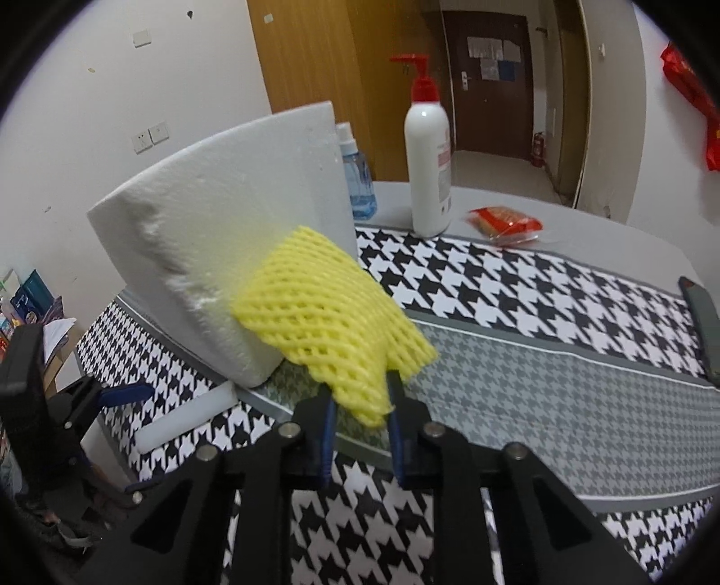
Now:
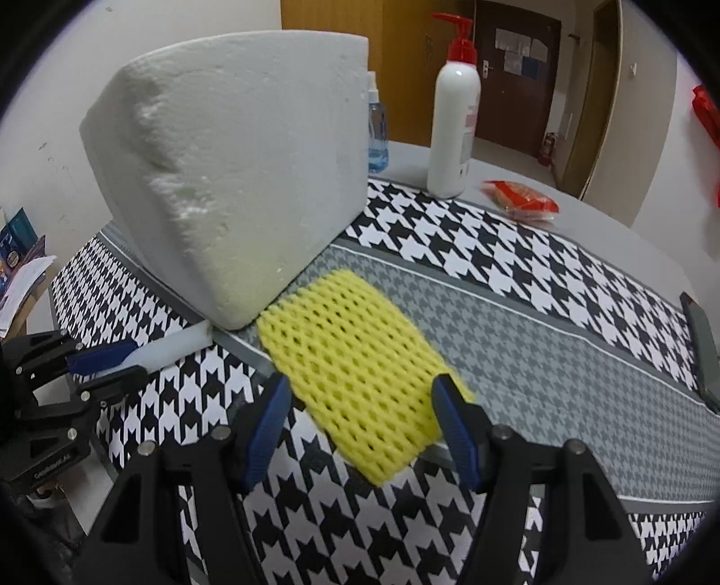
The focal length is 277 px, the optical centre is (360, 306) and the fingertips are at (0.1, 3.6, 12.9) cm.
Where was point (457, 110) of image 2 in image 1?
[428, 152]
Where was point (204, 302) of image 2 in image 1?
[225, 367]
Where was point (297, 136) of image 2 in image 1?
[281, 217]
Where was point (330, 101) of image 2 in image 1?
[306, 176]
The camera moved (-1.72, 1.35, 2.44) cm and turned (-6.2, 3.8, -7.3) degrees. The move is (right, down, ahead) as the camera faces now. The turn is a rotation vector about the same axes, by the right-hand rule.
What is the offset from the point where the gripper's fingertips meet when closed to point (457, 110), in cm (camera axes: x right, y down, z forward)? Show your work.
Match in image 1: (428, 152)
Lens distortion: too large to triangulate
Depth by eye: about 18.3 cm
Right of the camera: about 8.4 cm
Down from the camera: about -17.0 cm
From the fingertips = (right, down, depth) - fingertips = (8.4, -17.0, 18.3) - (0.1, 3.6, 12.9) = (8.3, -20.6, 5.4) cm
Would the fingertips close on that exact spot? no
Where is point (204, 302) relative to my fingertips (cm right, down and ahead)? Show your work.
Match in image 1: (225, 367)
Lens distortion: too large to triangulate
Depth by eye: about 14.0 cm
Right of the camera: about -8.9 cm
Down from the camera: about -0.2 cm
From the fingertips = (right, down, depth) - fingertips = (-8.9, -0.2, 14.0) - (0.1, 3.6, 12.9) = (-9.0, -3.8, 1.1) cm
Would the fingertips close on that exact spot? no
